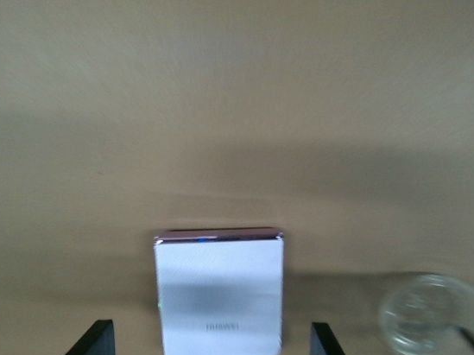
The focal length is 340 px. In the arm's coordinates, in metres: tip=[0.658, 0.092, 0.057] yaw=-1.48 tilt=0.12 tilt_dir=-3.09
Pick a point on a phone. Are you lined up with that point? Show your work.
Phone: pixel (219, 298)
Spot straight below the gripper: (219, 287)
Offset right in the image ≈ -0.001 m
Offset up in the image ≈ -0.007 m
Image right, in the arm's axes = (cos(yaw), sin(yaw)) = (cos(-1.48), sin(-1.48)) = (0.091, -0.996)
Image up, in the arm's axes = (-sin(yaw), cos(yaw)) = (0.996, 0.091)
Move = offset right * image right + offset up * image up = -0.001 * (0.091, -0.996) + (-0.007) * (0.996, 0.091) = (-0.007, 0.000) m
Target = tip + move = (0.658, 0.092) + (-0.007, 0.000) = (0.651, 0.092) m
Length of the move = sqrt((-0.007)^2 + 0.000^2) = 0.007 m
Lined up (within 0.02 m)? 0.007 < 0.02, so yes
